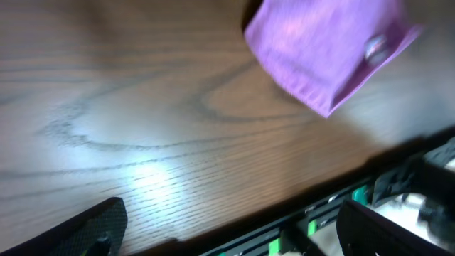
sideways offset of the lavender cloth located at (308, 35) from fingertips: Right 81 millimetres
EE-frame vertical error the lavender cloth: Up 54 millimetres
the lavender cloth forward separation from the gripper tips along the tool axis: 181 millimetres
